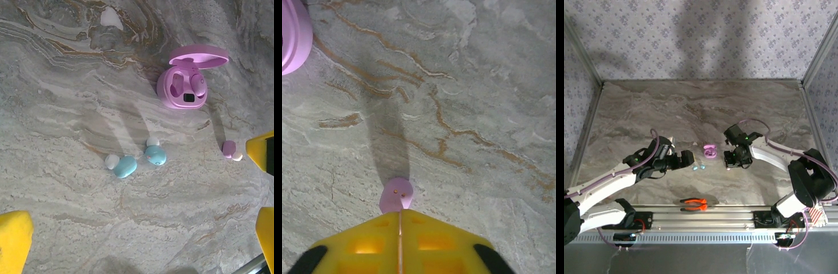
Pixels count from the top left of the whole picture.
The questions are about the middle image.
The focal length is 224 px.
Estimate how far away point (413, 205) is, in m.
0.120
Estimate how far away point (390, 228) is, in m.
0.074
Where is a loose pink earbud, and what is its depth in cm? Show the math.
Location: (397, 195)
Endpoints: (381, 195), (412, 195)
Apparent span = 412 - 381 = 31 px
True span: about 1.6 cm
Depth = focal length * true span / apparent span = 224 * 1.6 / 31 = 11.6 cm
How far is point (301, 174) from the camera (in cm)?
13.0
